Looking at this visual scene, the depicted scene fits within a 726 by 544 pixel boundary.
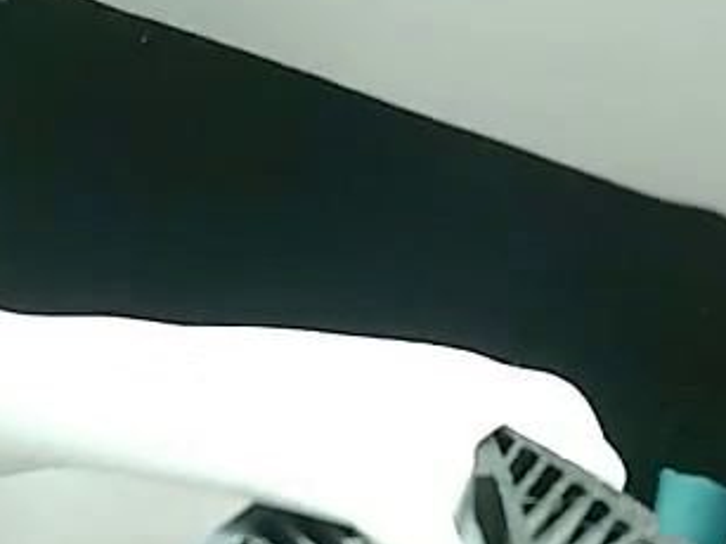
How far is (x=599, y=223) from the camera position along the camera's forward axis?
504 mm

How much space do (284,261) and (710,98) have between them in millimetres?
211

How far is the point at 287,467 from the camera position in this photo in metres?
0.12

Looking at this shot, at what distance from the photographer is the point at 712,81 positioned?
18.95 inches

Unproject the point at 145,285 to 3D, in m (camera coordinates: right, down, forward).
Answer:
(-0.086, 0.005, 0.444)

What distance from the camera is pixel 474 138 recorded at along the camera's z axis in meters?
0.52

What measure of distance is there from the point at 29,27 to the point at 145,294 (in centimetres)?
15.6

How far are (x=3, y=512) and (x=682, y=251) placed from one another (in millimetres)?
311

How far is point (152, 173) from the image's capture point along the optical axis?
0.48 meters

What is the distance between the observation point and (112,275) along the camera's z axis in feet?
1.46

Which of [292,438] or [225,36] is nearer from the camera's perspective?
[292,438]

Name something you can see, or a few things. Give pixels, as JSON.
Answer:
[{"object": "white shirt", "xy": [107, 391]}]

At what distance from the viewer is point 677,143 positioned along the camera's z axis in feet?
1.68

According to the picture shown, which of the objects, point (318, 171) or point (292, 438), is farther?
point (318, 171)

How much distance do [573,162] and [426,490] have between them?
43.5 centimetres

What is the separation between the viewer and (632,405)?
44.6cm

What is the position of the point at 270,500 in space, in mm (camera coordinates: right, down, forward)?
(-10, 24, 117)

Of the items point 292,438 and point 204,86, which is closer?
point 292,438
